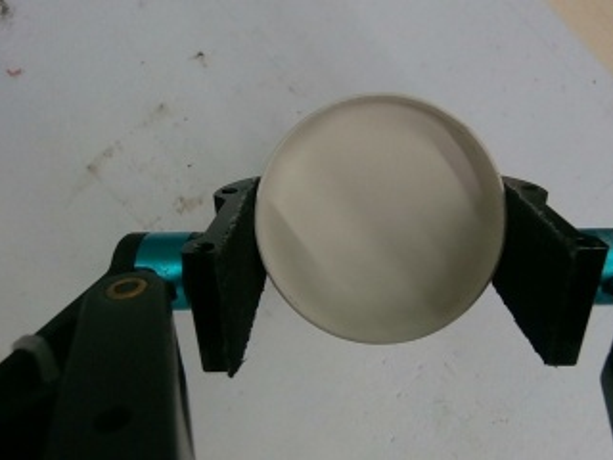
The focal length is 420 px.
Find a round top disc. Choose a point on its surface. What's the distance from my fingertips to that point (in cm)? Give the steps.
Where the fingertips would meet: at (375, 261), depth ≈ 11.2 cm
Round top disc: at (380, 211), depth ≈ 9.9 cm
Ahead = object depth − fingertip depth = 9.9 − 11.2 = -1.3 cm
Right of the fingertips ≈ 0.0 cm
Down from the fingertips ≈ -1.3 cm
Total distance = √(ahead² + right² + down²) = √((-1.3)² + 0.0² + (-1.3)²) = 1.8 cm
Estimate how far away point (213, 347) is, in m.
0.084
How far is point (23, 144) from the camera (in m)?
0.304
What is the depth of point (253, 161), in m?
0.316
